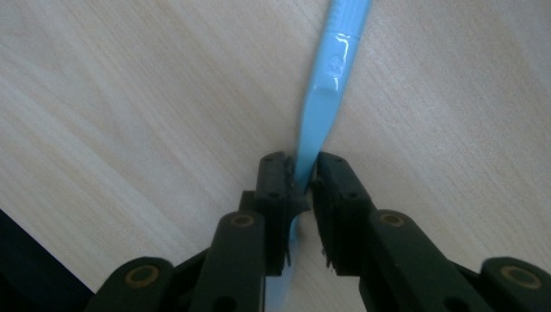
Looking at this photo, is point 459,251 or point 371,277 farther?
point 459,251

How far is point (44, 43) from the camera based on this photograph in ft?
0.33

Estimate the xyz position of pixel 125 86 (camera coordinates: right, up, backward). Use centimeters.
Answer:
(-5.6, 2.6, -10.5)

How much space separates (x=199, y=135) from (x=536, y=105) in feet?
0.42

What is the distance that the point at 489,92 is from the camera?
0.339 feet

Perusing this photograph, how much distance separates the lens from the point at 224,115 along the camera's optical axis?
0.352ft

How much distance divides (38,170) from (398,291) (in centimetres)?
13.6

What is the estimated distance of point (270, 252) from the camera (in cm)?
7.6

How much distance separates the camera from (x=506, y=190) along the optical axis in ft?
0.37

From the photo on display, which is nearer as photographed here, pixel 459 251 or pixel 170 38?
pixel 170 38

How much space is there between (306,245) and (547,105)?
10.6cm

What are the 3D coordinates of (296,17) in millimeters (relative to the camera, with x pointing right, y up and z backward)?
(8, 48, -99)

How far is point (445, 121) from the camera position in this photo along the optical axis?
0.11 metres

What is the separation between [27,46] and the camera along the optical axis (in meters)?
0.10

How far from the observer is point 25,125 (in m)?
0.11

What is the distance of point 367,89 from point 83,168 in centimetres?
11.6

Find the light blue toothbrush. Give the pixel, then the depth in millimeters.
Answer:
(321,105), 99 millimeters

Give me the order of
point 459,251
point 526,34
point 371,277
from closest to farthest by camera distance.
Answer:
point 371,277 → point 526,34 → point 459,251
